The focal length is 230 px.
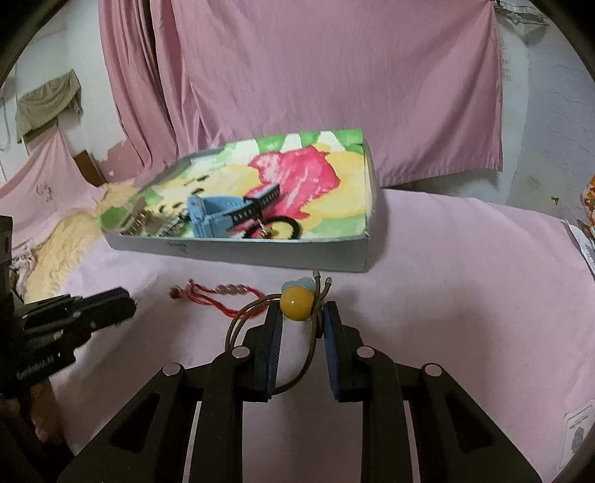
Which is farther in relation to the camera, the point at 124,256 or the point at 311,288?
the point at 124,256

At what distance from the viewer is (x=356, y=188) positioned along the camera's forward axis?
254 millimetres

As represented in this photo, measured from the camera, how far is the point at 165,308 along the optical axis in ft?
0.552

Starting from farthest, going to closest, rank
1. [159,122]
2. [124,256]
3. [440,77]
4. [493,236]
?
[159,122], [440,77], [124,256], [493,236]

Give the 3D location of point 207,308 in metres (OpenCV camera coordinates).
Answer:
(-0.073, 0.046, 0.165)

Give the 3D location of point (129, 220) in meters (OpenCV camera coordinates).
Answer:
(-0.234, -0.042, 0.249)

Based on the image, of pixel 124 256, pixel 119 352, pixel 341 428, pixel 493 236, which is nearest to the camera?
pixel 341 428

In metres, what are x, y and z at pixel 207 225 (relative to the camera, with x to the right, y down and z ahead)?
(-0.084, -0.023, 0.196)

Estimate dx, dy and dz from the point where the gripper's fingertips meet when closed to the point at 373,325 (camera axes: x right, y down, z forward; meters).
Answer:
(0.047, 0.013, 0.010)

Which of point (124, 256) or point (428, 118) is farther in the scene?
point (428, 118)

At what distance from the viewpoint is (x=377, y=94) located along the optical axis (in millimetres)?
710

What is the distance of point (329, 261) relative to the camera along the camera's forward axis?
0.166 meters

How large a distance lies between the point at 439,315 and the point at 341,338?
94 mm

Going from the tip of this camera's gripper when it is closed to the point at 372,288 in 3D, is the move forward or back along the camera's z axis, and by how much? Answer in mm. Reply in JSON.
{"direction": "forward", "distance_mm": 31}

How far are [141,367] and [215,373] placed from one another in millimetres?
124

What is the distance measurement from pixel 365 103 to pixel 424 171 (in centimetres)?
37.8

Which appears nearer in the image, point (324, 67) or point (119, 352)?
point (119, 352)

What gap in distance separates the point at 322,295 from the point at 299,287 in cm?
1.7

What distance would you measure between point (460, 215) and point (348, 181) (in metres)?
0.141

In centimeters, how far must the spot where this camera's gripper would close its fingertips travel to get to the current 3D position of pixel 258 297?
4.8

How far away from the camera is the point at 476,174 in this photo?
856 millimetres

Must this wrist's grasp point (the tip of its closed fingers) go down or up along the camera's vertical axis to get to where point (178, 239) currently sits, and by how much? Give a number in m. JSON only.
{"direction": "up", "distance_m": 0.046}

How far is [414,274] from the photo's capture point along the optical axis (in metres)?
0.163

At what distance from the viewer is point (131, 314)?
129mm

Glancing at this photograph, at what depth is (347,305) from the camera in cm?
15.3

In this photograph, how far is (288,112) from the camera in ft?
2.700

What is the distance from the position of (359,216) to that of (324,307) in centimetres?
12.5
